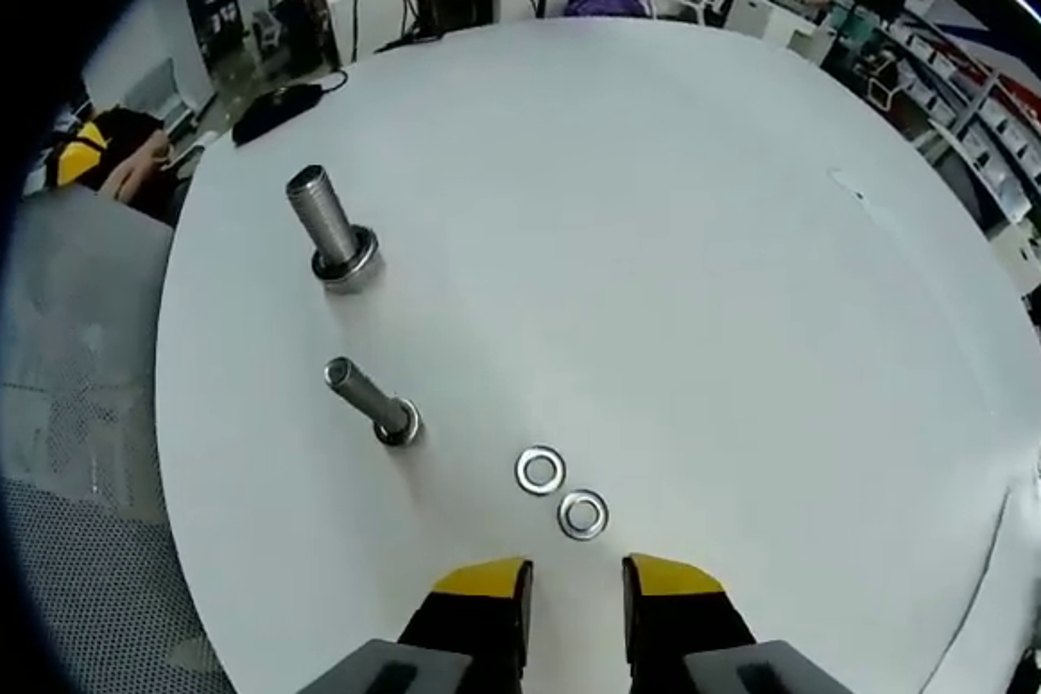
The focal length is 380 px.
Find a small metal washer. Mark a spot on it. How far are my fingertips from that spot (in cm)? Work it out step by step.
Where the fingertips would meet: pixel (591, 548), depth: about 12.8 cm
Small metal washer: pixel (579, 497), depth: about 14.1 cm
Forward = object depth - fingertip depth = 14.1 - 12.8 = 1.3 cm
Right of the fingertips: about -0.4 cm
Down from the fingertips: about -1.6 cm
Distance = sqrt(forward^2 + right^2 + down^2) = sqrt(1.3^2 + (-0.4)^2 + (-1.6)^2) = 2.1 cm
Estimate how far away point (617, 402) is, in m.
0.15
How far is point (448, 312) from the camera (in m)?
0.16
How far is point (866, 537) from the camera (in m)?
0.14
